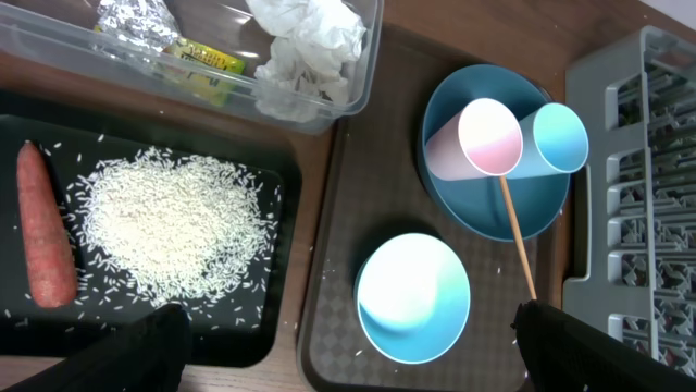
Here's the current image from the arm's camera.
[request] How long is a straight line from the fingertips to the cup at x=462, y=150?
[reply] about 26.7 cm
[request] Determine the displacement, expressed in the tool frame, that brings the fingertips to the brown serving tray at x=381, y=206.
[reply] right by 3.3 cm, down by 10.7 cm, forward by 27.1 cm
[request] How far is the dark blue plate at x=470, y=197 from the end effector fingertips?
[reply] about 35.7 cm
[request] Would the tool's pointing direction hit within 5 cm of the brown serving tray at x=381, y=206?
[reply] no
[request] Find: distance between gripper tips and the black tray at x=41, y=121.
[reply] about 34.5 cm
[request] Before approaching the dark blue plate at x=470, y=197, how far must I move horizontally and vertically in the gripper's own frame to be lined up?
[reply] right by 14.3 cm, down by 11.4 cm
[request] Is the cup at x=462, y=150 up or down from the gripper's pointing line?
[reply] down
